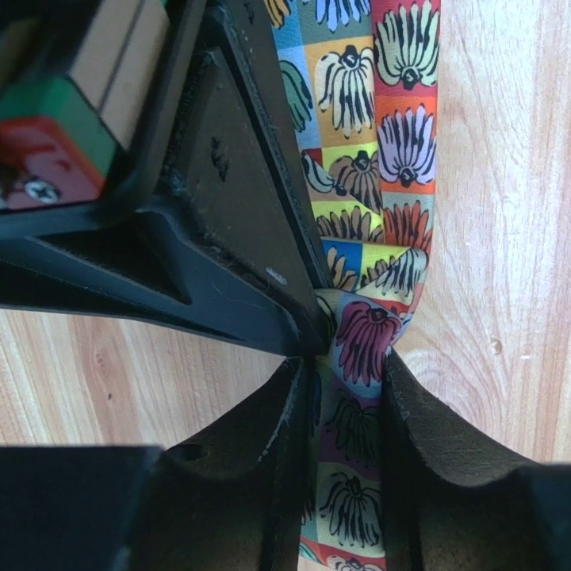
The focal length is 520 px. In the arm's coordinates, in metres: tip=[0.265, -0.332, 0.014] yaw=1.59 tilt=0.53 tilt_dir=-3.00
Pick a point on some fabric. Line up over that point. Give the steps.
Fabric: at (357, 44)
Where the gripper would land: (345, 356)
Error right in the image ≈ 0.003 m
Error up in the image ≈ 0.082 m
Image right, in the arm's axes = (cos(yaw), sin(yaw)) = (cos(1.59), sin(1.59)) = (-0.019, 1.000)
Image up, in the arm's axes = (-sin(yaw), cos(yaw)) = (-1.000, -0.019)
Move = error right × image right + error up × image up = 0.003 × (-0.019, 1.000) + 0.082 × (-1.000, -0.019) = (-0.082, 0.001) m
Goal = tip + move = (0.265, -0.332) + (-0.082, 0.001) = (0.183, -0.331) m
Distance to move = √((-0.082)² + 0.001²) = 0.082 m
Lined up before moving (within 0.02 m)? 0.082 ≥ 0.02, so no
